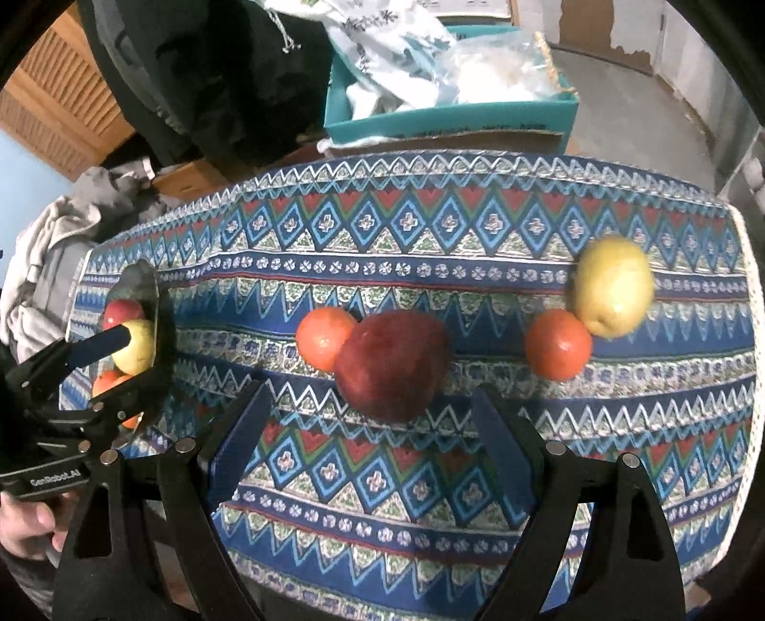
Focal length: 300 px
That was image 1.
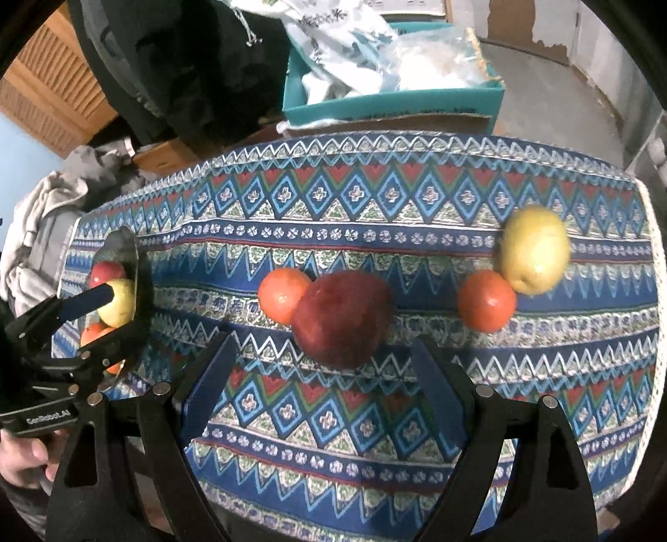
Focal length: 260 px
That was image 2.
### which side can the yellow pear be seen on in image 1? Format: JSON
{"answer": "right"}

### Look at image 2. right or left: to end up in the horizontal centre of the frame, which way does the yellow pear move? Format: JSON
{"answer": "left"}

